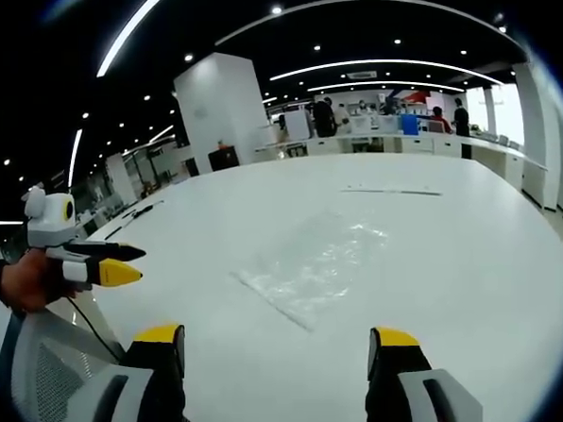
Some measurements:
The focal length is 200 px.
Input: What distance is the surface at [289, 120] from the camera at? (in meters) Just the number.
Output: 2.24
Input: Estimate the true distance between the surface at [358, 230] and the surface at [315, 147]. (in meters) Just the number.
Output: 2.06
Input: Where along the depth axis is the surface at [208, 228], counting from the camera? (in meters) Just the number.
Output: 0.50
